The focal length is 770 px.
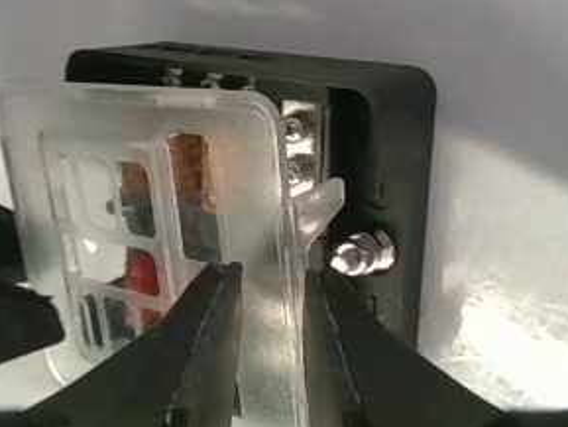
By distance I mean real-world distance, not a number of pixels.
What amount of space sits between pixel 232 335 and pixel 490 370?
0.076 meters

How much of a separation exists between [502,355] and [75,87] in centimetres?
11.7

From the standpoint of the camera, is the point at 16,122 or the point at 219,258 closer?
the point at 219,258

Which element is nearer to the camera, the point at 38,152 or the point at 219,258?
the point at 219,258

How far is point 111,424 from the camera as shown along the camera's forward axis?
7.3cm

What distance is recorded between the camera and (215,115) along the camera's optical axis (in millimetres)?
151

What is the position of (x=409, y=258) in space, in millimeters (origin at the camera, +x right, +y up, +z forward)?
(29, -10, 181)

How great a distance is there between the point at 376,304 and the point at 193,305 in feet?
0.247

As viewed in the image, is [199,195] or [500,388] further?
[500,388]

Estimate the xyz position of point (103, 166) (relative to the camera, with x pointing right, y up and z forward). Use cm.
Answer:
(-4.1, 1.1, 17.6)

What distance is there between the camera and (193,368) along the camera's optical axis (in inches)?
3.62

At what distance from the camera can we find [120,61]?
187 millimetres

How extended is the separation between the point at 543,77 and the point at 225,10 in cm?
8.4

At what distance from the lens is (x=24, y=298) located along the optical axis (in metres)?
0.183

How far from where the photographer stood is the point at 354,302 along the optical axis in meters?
0.120

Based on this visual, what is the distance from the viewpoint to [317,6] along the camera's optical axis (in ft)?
0.612

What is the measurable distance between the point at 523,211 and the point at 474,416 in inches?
4.07

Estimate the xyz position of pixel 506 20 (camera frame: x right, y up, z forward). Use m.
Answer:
(0.047, 0.041, 0.164)

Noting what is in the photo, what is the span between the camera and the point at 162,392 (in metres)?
0.084

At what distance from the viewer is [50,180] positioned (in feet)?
0.612

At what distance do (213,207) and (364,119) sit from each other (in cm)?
3.6
